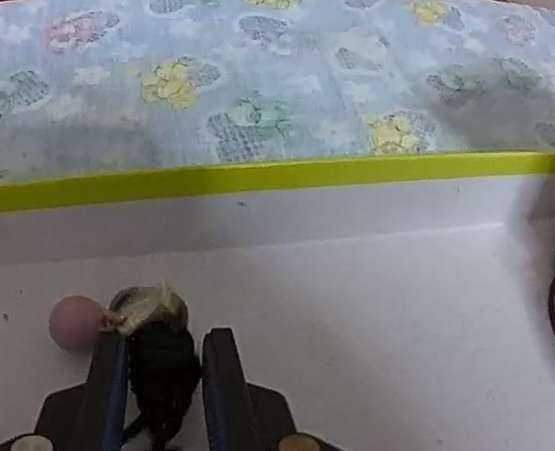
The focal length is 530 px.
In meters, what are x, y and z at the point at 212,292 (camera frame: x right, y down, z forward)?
(-0.018, 0.019, 0.151)

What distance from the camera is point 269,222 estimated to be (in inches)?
6.10

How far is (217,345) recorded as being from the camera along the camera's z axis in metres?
0.114

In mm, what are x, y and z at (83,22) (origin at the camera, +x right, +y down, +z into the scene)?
(-88, -95, 223)

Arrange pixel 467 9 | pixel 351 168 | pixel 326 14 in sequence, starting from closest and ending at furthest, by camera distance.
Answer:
pixel 351 168 → pixel 326 14 → pixel 467 9

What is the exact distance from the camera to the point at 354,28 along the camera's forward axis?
0.825ft

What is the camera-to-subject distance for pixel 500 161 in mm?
163

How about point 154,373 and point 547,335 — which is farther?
point 547,335

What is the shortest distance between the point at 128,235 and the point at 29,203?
0.030 m

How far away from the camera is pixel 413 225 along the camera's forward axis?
172mm

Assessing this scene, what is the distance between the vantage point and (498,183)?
0.168 metres

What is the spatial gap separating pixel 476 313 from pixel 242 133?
0.104 m

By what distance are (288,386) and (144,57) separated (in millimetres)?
150

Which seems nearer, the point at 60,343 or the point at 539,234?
the point at 60,343

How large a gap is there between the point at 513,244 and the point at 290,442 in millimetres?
132

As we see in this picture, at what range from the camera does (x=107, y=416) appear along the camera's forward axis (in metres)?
0.086

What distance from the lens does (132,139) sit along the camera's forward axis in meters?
0.185

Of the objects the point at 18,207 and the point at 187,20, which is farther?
the point at 187,20

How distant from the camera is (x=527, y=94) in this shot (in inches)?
9.69

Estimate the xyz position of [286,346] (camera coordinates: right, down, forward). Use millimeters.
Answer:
(3, 33, 145)

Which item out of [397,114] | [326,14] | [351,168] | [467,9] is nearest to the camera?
[351,168]

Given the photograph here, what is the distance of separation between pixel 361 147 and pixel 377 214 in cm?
4.4

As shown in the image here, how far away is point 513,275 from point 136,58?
0.566 ft
